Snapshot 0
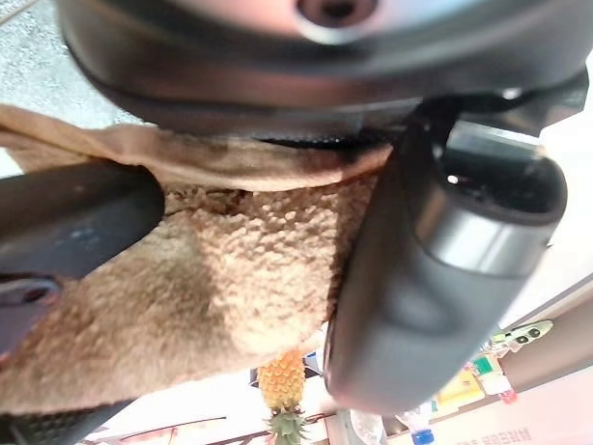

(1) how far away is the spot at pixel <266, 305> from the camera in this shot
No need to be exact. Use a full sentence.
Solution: The spot at pixel <266, 305> sits 9cm from the camera.
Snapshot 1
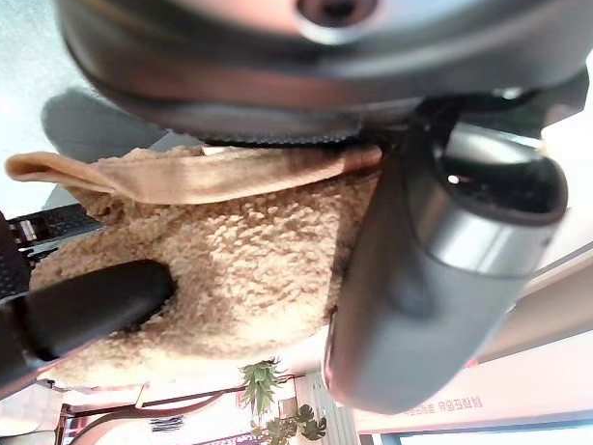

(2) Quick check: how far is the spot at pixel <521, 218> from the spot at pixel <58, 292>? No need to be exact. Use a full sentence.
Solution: The Euclidean distance from the spot at pixel <521, 218> to the spot at pixel <58, 292> measures 13cm.
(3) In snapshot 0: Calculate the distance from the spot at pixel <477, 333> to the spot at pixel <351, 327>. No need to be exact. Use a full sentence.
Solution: distance from the spot at pixel <477, 333> to the spot at pixel <351, 327> is roughly 3cm
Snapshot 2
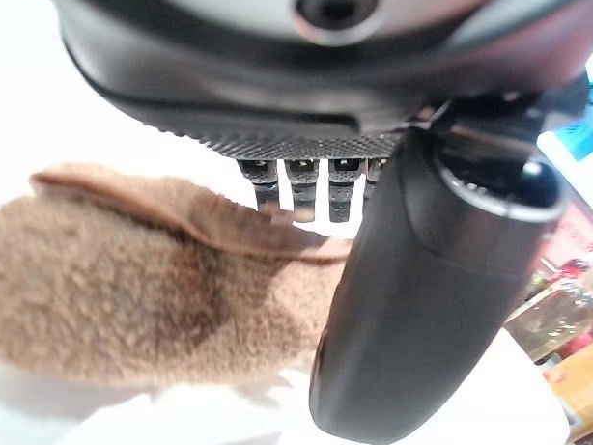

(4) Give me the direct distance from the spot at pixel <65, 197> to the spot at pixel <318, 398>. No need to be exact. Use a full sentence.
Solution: Going straight from the spot at pixel <65, 197> to the spot at pixel <318, 398> covers 11cm.
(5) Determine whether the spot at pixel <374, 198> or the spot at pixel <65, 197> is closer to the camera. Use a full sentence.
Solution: Of the spot at pixel <65, 197> and the spot at pixel <374, 198>, the one nearer the lens is the spot at pixel <374, 198>.
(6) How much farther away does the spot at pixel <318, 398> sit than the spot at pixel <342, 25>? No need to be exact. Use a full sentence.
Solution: The range offset of the spot at pixel <318, 398> beyond the spot at pixel <342, 25> is 4cm.
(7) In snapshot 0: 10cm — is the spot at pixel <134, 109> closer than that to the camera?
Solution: Yes
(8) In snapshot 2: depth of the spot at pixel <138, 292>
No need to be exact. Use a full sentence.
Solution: Looking through the camera, the spot at pixel <138, 292> is about 10cm away.
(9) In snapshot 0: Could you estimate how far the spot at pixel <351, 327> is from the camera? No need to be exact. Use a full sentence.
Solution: Relative to the camera, the spot at pixel <351, 327> sits at a depth of 8cm.
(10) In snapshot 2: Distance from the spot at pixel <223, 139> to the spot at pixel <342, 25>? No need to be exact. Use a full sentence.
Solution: The spot at pixel <342, 25> and the spot at pixel <223, 139> are 4cm apart.
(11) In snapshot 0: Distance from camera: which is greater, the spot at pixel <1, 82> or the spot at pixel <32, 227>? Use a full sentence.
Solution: Looking at the spot at pixel <1, 82> and the spot at pixel <32, 227>, the one further back is the spot at pixel <1, 82>.
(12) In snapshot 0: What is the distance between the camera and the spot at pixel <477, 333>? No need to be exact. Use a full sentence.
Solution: The spot at pixel <477, 333> lies at roughly 6cm from the camera.
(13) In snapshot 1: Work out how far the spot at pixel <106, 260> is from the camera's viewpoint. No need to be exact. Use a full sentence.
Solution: The spot at pixel <106, 260> is at a depth of 11cm.
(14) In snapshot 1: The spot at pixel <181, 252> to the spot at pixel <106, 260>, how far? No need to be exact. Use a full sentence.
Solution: A string stretched from the spot at pixel <181, 252> to the spot at pixel <106, 260> would measure 3cm.
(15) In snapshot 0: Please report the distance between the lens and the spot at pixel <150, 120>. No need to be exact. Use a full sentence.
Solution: The distance from the camera to the spot at pixel <150, 120> is 7cm.
